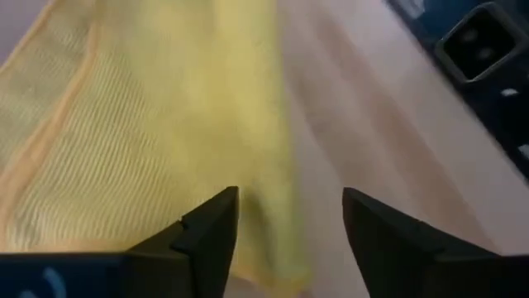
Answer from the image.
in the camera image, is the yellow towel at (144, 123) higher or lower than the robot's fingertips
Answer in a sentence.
In the camera image, the yellow towel at (144, 123) appears higher than the robot's fingertips.
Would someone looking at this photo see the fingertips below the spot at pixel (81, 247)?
No.
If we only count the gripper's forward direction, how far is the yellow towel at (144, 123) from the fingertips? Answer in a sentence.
In the pointing direction, the distance still to close between the jaws and the yellow towel is 3.9 cm.
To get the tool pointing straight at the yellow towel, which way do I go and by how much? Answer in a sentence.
Centering the claw on the yellow towel means moving it 7.4 cm to the left and 2.1 cm up.
